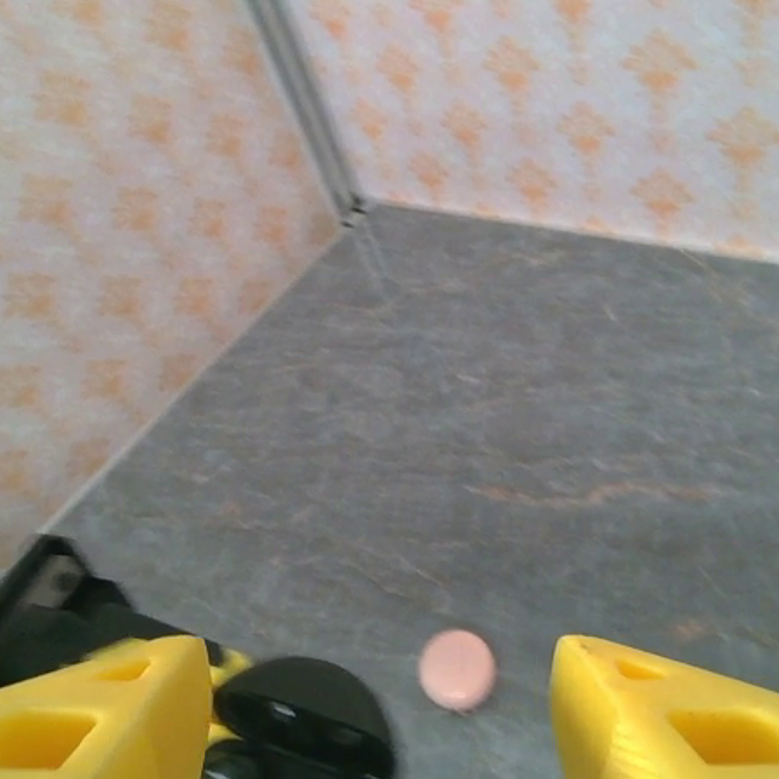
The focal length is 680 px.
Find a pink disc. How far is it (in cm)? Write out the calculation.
Location: (458, 660)
Edges: (457, 630), (457, 710)
Span in pixels = 710 − 630 = 80 px
True span ≈ 4.8 cm
Distance from the camera = focal length × true span / span in pixels = 680 × 4.8 / 80 = 40.8 cm
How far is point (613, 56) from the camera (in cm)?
57.1
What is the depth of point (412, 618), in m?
0.482
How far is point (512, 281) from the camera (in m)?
0.684
